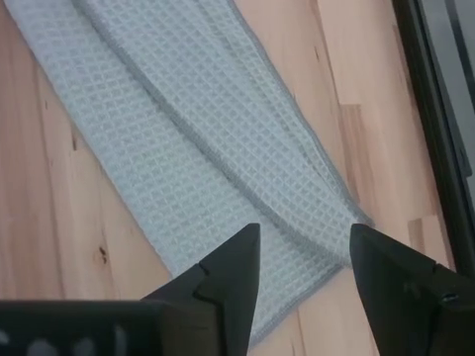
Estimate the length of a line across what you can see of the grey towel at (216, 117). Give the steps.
Physical size ≈ 15.2 cm
Edge pixels: (114, 181), (278, 79)
Size in the image = sqrt((278 - 114)^2 + (181 - 79)^2) = 193 px
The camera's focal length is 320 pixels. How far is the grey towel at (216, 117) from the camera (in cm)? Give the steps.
Depth = focal length * physical size / size in the image = 320 * 15.2 / 193 = 25.2 cm
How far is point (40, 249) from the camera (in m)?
0.192
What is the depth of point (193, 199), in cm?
23.1
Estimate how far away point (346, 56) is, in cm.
30.6
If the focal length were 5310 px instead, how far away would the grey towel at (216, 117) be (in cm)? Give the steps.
Depth = focal length * physical size / size in the image = 5310 * 15.2 / 193 = 418.2 cm
